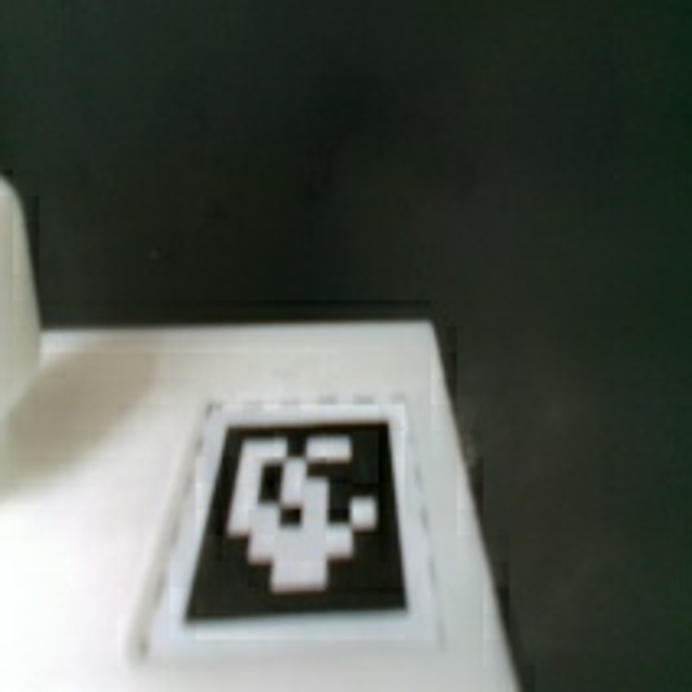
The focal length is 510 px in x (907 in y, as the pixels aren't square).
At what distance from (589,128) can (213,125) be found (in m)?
0.09

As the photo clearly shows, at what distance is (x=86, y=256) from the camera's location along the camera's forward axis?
129 mm

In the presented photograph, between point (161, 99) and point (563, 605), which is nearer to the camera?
point (161, 99)

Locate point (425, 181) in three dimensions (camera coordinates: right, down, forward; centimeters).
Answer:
(1.9, -2.2, 12.3)

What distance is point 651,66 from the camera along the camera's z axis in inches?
4.57

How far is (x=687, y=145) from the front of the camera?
0.394ft

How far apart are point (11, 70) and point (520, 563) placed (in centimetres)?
14.7

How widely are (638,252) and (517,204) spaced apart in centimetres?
3.1

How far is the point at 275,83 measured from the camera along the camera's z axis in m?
0.12

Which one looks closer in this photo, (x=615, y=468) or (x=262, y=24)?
(x=262, y=24)

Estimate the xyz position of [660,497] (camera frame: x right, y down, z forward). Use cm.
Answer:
(8.8, 2.4, 14.2)

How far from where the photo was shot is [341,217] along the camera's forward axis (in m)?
0.12

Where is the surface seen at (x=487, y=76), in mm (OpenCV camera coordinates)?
(32, -35, 117)

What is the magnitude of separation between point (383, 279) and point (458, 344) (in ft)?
0.07

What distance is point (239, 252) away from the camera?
0.13 m

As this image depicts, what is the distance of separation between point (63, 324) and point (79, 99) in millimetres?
33

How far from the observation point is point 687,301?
0.13 metres

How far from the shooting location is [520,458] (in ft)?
0.46

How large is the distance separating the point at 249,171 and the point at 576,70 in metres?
0.08

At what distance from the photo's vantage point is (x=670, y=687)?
158 millimetres
